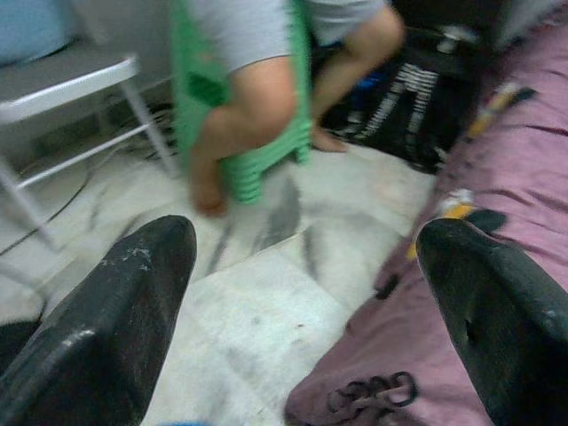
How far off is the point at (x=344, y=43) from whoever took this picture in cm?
94.2 cm
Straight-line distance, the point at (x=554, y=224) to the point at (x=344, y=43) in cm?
67.1 cm
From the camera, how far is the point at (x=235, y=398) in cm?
72.7 cm
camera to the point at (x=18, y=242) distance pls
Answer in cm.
94.8 cm
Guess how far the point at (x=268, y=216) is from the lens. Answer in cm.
106.4 cm
